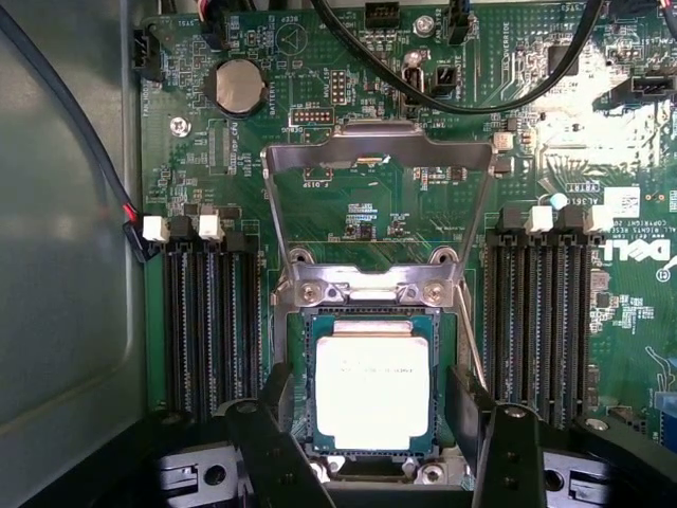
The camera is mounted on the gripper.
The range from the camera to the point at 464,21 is 14.4cm.
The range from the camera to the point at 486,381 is 15.8cm.
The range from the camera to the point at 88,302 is 13.8cm.
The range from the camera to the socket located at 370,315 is 15.7cm.
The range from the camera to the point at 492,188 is 15.7cm.
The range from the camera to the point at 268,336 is 16.3cm.
